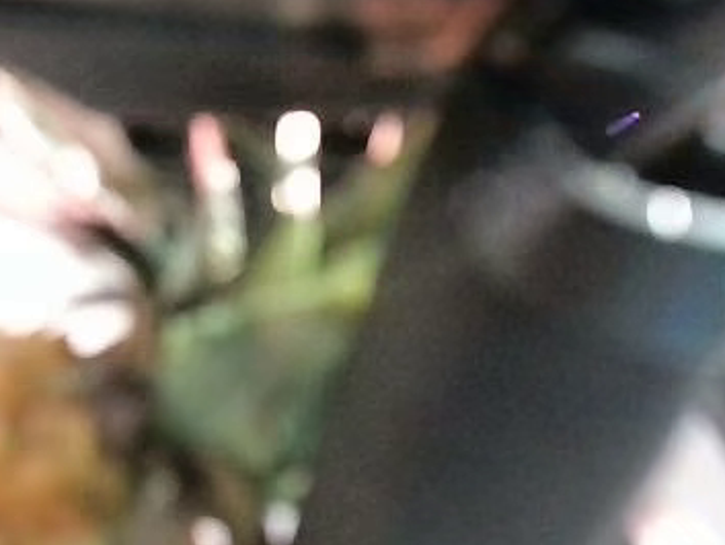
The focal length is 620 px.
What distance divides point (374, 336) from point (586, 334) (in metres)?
0.025

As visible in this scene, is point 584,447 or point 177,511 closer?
point 584,447

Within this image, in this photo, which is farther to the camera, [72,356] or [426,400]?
[72,356]

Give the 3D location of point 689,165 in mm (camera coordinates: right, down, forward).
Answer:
(30, -10, 62)

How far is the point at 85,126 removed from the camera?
0.067 m

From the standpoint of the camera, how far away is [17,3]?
0.053 m

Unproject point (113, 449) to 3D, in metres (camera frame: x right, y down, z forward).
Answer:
(-0.041, 0.029, 0.099)

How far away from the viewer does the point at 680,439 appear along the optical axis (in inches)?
2.54

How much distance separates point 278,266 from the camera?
0.108 metres

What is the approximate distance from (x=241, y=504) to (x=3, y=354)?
1.94 inches

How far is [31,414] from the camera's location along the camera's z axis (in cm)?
9.3

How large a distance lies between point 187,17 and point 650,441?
2.29 inches

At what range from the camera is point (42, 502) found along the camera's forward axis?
0.087 meters

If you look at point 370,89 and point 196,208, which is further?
point 196,208

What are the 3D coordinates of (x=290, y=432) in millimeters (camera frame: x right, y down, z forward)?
(-13, 29, 110)

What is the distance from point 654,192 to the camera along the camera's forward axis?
0.199 ft

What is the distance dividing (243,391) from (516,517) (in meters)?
0.055

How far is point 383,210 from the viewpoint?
102 millimetres

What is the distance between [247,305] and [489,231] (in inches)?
2.35

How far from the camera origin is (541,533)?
0.070 m

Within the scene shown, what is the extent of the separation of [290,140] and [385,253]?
0.110ft
